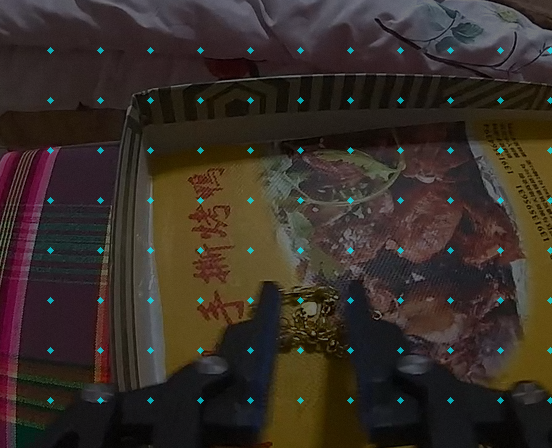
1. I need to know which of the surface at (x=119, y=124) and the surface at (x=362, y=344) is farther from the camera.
the surface at (x=119, y=124)
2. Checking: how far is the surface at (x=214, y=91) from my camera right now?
approximately 153 mm
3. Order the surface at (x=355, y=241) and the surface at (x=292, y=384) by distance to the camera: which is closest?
the surface at (x=292, y=384)
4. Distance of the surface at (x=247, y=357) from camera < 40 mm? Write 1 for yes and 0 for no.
0
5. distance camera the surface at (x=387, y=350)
approximately 82 mm
